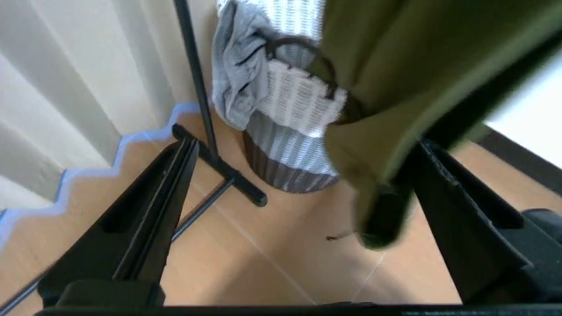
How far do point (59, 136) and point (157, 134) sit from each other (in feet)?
0.901

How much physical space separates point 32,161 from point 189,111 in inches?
17.14

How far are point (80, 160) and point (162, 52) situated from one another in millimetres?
374

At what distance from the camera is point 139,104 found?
0.815 meters

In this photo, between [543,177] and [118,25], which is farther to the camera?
[543,177]

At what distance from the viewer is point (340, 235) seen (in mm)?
804

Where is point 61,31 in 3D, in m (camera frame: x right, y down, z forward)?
(-0.443, -0.256, 0.584)

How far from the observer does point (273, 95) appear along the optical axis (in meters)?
0.546

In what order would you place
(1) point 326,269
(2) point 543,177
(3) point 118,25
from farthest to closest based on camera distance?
(2) point 543,177 → (1) point 326,269 → (3) point 118,25

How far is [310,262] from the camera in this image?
763mm

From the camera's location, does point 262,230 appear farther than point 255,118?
Yes

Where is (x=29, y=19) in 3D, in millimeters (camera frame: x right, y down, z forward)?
(-467, -257, 539)

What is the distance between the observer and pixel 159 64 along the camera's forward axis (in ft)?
2.625

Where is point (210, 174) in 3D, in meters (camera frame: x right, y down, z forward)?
(-0.203, 0.054, 0.868)

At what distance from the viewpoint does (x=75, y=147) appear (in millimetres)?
734

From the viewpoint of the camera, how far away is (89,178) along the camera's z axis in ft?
2.720

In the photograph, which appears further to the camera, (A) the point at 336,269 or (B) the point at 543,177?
(B) the point at 543,177

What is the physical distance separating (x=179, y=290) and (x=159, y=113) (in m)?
0.520

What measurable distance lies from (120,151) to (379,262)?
828mm

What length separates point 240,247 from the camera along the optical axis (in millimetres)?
771

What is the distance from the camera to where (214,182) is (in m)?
0.856

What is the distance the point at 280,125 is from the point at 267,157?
14.4 cm

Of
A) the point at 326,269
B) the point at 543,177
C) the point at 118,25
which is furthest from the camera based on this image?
the point at 543,177
